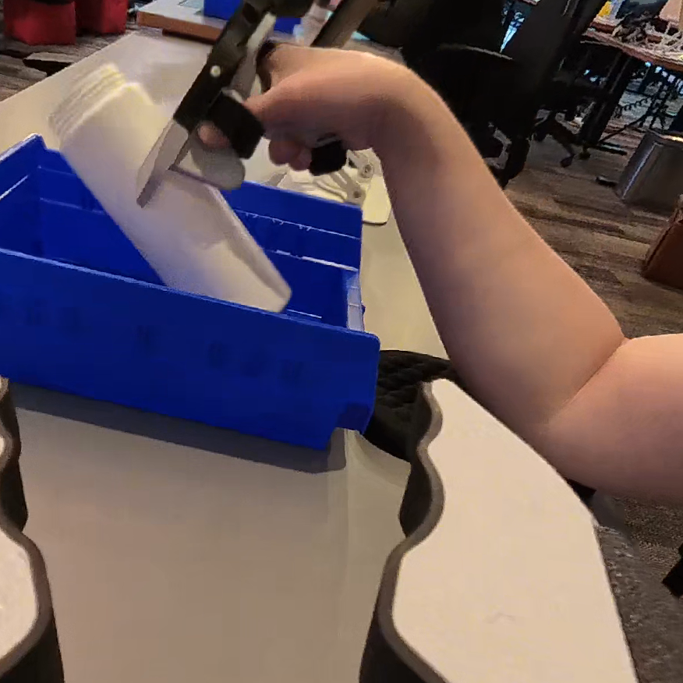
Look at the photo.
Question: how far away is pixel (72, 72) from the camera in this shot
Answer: 1.224 m

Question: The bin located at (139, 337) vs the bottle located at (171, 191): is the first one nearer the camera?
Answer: yes

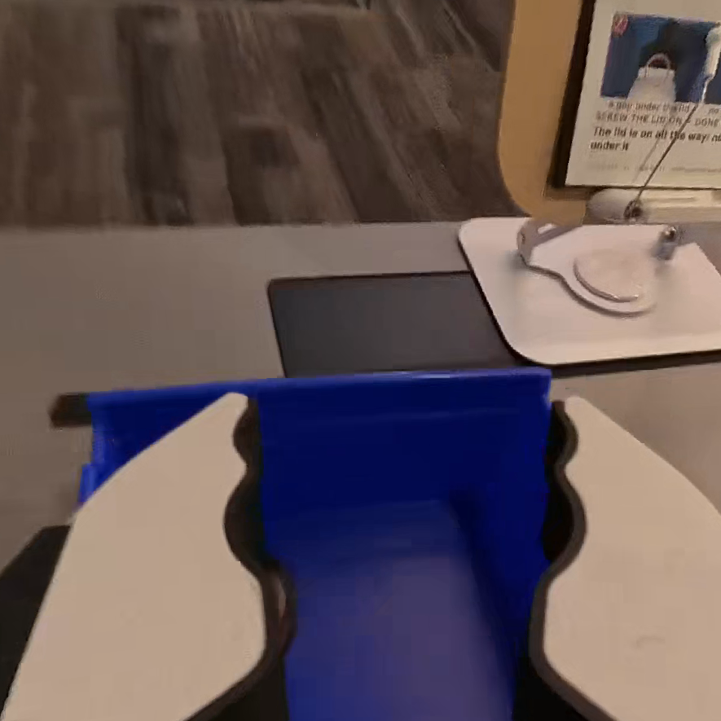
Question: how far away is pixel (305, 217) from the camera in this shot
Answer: 1.773 m

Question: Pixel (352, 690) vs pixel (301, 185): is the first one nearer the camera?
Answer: yes

